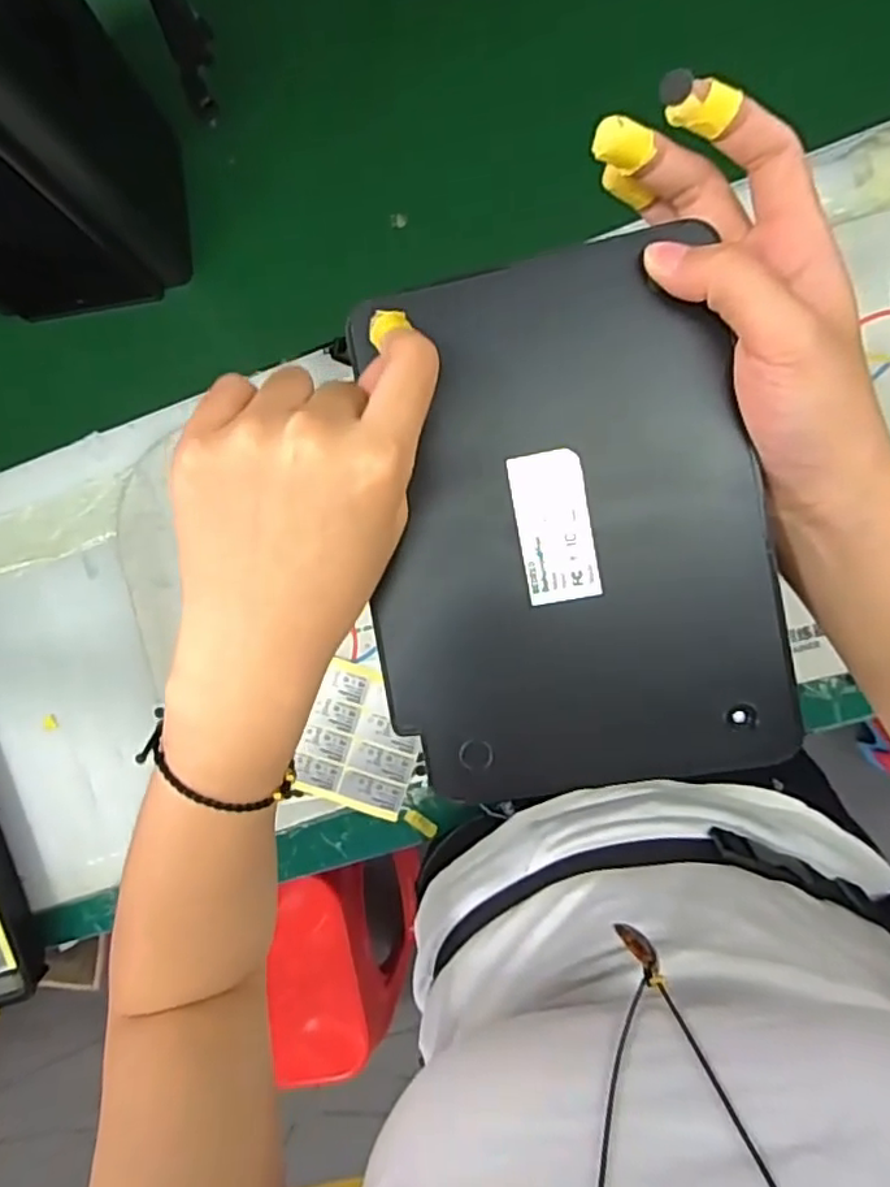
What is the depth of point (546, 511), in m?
0.26
